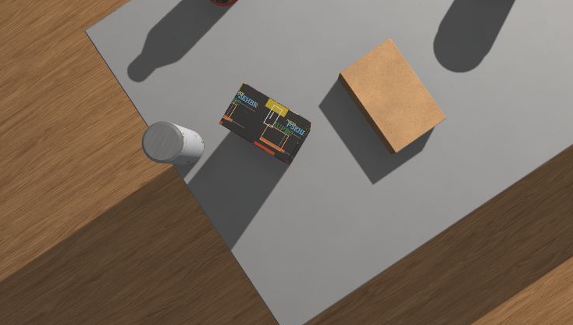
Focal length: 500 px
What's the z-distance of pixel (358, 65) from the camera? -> around 70.0 cm
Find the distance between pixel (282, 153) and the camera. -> around 60.1 cm
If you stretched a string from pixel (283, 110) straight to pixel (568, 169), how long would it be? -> around 134.5 cm
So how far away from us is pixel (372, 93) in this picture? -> around 69.9 cm
